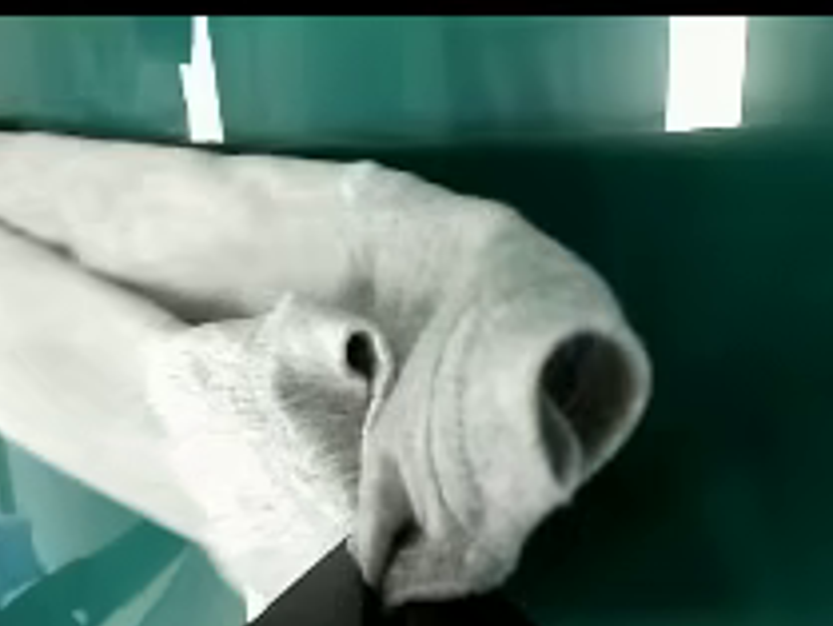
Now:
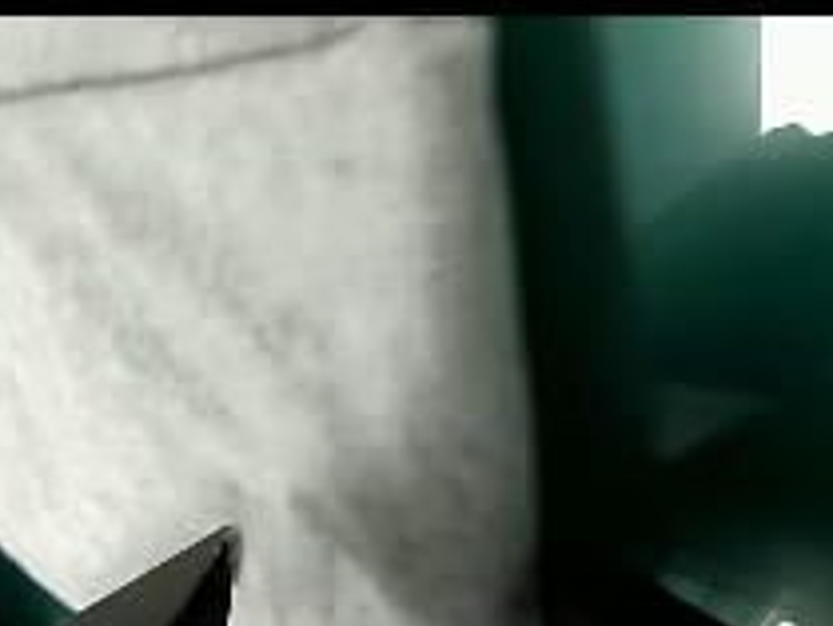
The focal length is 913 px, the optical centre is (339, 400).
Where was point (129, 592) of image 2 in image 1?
on the gripper
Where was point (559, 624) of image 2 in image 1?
on the gripper
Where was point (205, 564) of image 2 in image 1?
on the gripper
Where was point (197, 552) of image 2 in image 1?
on the gripper
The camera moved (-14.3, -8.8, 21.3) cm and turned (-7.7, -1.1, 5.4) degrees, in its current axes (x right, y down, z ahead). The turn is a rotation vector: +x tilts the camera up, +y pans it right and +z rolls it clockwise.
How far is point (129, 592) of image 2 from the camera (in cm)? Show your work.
Match in image 1: it moves with the camera, so can't triangulate
Depth: about 13.4 cm
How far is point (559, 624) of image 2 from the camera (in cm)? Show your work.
Match in image 1: it moves with the camera, so can't triangulate
Depth: about 15.0 cm
